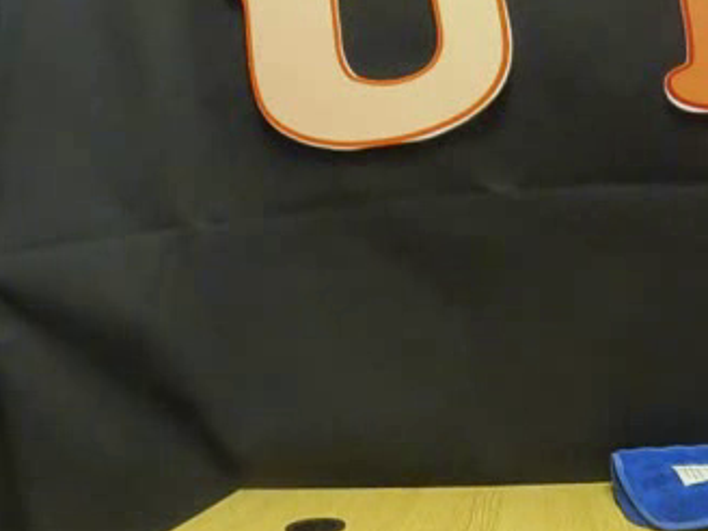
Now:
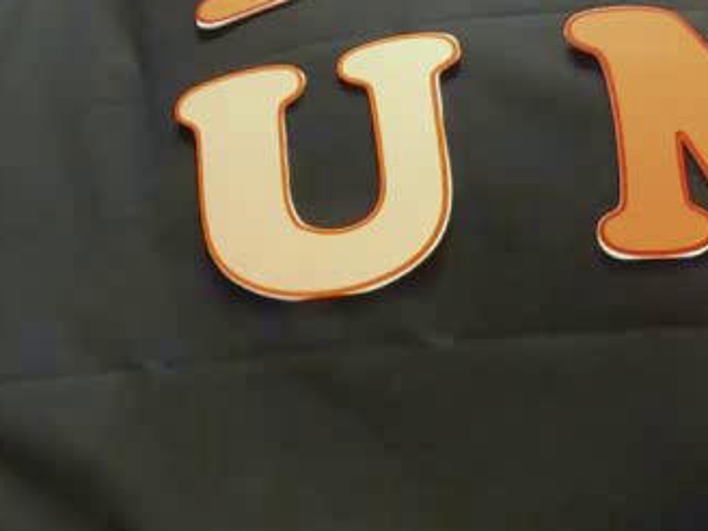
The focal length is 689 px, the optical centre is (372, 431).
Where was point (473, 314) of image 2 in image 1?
[537, 163]
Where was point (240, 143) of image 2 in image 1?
[290, 5]
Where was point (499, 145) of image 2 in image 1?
[558, 6]
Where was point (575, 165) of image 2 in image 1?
[638, 23]
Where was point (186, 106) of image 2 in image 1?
out of view
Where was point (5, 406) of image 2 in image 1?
[46, 274]
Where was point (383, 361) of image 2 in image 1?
[444, 213]
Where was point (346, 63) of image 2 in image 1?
out of view
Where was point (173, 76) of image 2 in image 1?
out of view
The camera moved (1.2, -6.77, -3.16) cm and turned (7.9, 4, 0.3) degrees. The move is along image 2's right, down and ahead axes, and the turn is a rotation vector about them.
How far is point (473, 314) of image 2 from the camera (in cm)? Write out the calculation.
Match in image 1: (537, 163)
Lens distortion: too large to triangulate
Depth by eye ≈ 66.4 cm
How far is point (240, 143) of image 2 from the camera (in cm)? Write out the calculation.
Match in image 1: (290, 5)
Lens distortion: too large to triangulate
Depth by eye ≈ 67.2 cm
